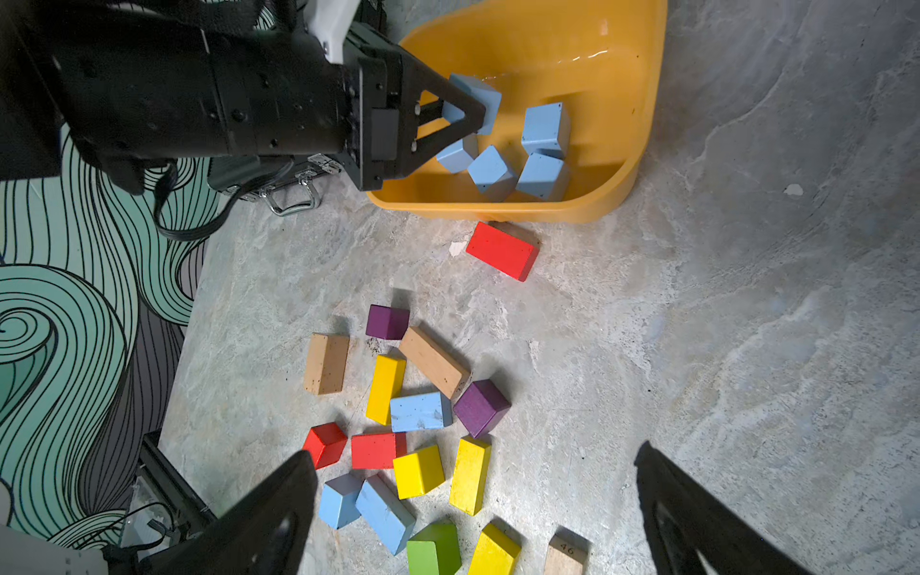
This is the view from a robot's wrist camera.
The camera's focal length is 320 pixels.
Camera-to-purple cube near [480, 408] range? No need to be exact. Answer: 0.25 meters.
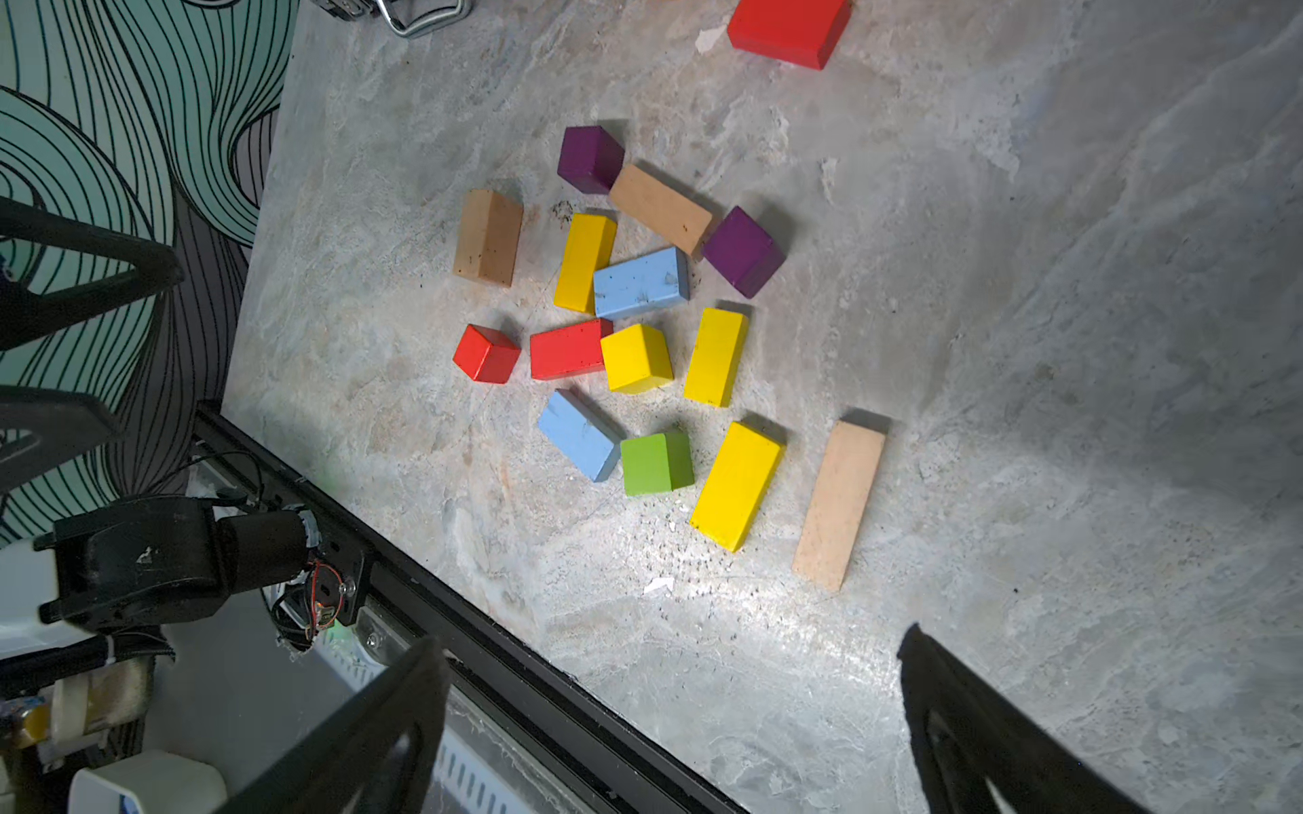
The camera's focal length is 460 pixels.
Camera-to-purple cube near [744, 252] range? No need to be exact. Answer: 0.24 meters.
